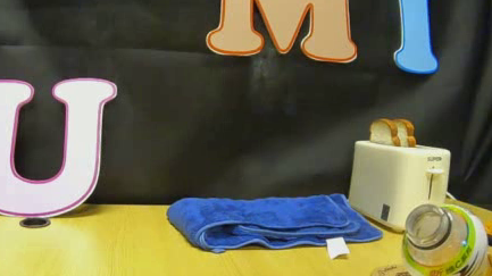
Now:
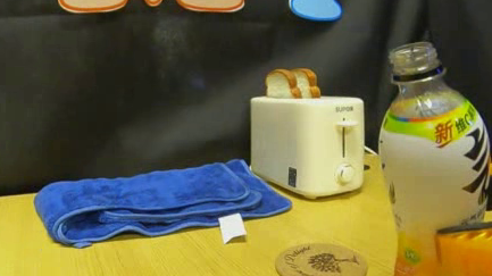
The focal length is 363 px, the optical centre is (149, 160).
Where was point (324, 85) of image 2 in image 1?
[419, 135]
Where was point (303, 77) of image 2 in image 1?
[403, 128]
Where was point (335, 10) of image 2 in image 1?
[433, 64]
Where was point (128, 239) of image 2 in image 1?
[255, 249]
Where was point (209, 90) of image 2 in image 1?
[321, 130]
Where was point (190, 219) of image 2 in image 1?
[304, 238]
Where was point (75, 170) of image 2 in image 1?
[200, 189]
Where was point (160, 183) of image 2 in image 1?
[277, 207]
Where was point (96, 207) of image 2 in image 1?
[232, 221]
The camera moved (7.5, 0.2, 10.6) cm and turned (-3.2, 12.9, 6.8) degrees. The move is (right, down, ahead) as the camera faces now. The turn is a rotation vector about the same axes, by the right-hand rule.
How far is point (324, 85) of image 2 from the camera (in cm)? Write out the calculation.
In image 1: (419, 135)
Lens distortion: too large to triangulate
Depth by eye ≈ 72.2 cm
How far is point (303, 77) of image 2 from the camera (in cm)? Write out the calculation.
In image 1: (403, 128)
Lens distortion: too large to triangulate
Depth by eye ≈ 55.7 cm
